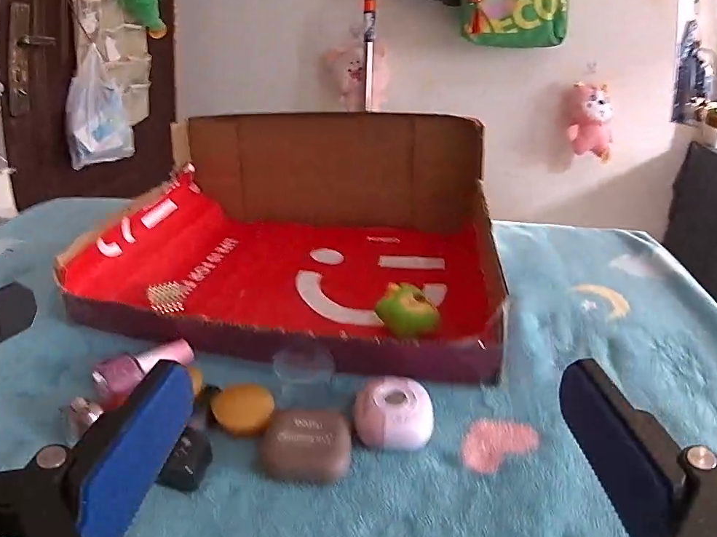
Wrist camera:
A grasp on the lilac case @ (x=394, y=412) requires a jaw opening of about 5 cm.
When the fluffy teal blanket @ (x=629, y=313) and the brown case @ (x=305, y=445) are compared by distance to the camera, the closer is the brown case.
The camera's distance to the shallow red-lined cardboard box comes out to 28 cm.
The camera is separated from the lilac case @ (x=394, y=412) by 23 cm.
